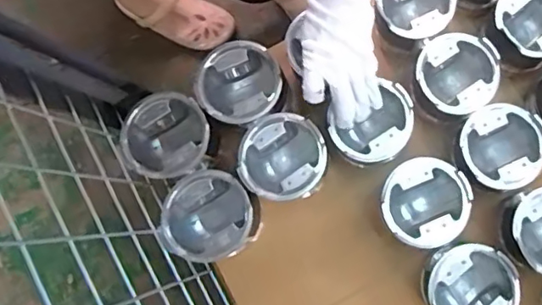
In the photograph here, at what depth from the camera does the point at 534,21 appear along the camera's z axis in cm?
63.4

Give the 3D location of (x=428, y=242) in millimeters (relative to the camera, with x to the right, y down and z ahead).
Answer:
(179, 102, 592)

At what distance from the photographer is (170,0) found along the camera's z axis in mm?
1038

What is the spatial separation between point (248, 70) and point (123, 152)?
170 mm

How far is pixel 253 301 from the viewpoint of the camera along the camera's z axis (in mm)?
705

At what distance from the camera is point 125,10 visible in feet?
3.60

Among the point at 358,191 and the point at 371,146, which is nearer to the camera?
the point at 371,146

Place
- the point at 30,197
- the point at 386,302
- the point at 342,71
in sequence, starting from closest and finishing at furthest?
the point at 342,71 → the point at 386,302 → the point at 30,197

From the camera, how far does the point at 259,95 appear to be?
25.26 inches

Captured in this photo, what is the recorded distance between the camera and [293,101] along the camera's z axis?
2.345 ft

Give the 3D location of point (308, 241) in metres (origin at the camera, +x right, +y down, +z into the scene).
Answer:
(0.053, 0.112, 0.703)

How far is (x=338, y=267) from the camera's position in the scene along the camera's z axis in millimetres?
692

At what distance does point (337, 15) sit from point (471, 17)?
25.2 centimetres

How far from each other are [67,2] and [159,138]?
25.80 inches

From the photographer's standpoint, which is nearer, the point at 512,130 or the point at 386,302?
the point at 512,130

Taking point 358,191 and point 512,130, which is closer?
point 512,130

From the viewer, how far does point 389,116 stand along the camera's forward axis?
0.64m

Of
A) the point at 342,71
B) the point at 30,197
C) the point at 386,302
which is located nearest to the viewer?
the point at 342,71

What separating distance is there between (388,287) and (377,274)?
22 millimetres

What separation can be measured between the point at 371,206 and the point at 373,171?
1.76 inches

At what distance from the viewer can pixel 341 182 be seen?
693mm

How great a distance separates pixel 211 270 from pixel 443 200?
30.6 centimetres

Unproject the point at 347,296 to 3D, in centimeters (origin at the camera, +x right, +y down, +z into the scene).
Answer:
(10.0, 18.0, 68.6)
